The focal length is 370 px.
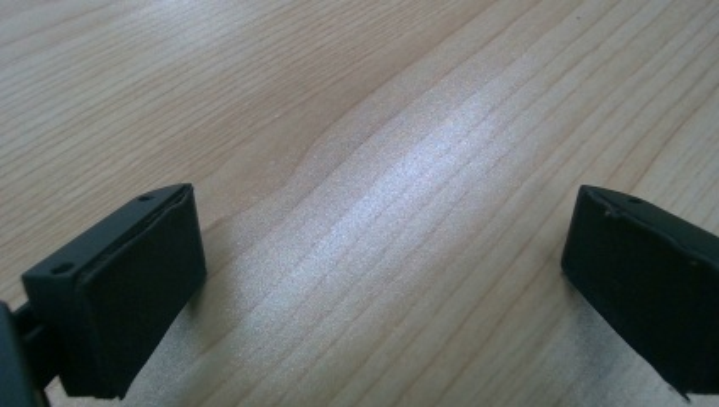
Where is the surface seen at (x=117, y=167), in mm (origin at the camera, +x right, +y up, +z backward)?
(-71, 11, -107)

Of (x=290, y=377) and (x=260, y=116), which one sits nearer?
(x=290, y=377)

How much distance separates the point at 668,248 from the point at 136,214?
0.309 feet

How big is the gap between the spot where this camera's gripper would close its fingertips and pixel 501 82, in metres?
0.056

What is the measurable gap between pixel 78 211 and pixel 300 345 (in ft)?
0.238

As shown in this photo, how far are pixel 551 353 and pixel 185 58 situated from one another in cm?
13.9

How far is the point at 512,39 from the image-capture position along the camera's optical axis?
0.127 m

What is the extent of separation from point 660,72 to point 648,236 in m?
0.091

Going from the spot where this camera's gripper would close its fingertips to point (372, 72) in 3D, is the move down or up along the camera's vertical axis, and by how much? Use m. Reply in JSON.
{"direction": "up", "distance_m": 0.045}

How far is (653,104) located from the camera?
11.8 centimetres

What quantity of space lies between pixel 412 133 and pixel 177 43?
0.086 metres

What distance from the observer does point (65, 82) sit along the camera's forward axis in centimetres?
11.8

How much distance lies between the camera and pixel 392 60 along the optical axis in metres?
0.123

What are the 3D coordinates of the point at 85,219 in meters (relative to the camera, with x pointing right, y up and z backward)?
(-0.076, -0.004, -0.101)

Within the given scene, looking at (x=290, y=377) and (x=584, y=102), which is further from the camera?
(x=584, y=102)

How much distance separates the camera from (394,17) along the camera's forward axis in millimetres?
131

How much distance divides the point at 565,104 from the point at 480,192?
0.044 m

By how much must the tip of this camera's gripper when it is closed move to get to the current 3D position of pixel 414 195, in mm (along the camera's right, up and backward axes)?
(6, 4, 7)

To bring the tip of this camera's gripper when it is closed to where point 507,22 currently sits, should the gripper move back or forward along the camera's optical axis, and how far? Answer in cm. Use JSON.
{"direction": "forward", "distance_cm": 1.9}

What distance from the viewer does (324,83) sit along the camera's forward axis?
0.391 ft

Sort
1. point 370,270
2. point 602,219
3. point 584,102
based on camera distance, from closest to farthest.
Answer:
point 602,219 → point 370,270 → point 584,102

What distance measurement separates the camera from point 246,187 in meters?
0.105

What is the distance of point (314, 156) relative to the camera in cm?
10.9

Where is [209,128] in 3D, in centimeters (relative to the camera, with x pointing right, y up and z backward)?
(-4.6, 2.3, -11.2)

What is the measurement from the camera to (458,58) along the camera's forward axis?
0.124 metres

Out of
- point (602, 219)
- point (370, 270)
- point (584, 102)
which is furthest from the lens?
point (584, 102)

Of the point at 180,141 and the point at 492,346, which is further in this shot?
the point at 180,141
